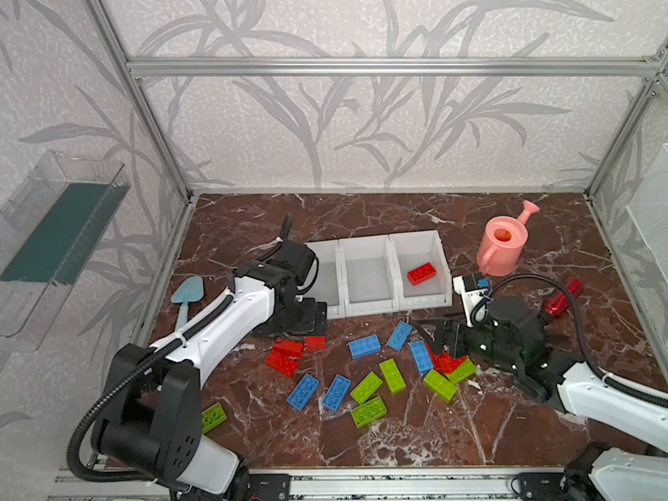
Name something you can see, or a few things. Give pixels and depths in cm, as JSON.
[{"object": "pink toy watering can", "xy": [500, 249], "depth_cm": 97.2}]
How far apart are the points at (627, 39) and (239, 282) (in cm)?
95.2
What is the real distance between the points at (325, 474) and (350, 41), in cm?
87.5
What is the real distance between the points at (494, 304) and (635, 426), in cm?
23.7
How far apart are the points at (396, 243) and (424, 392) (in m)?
0.33
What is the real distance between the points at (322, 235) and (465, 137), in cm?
46.1
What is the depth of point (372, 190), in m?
1.25
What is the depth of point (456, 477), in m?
0.78
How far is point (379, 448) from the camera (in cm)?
80.6
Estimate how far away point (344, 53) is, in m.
0.96
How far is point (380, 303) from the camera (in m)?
0.96
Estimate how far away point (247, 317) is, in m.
0.57
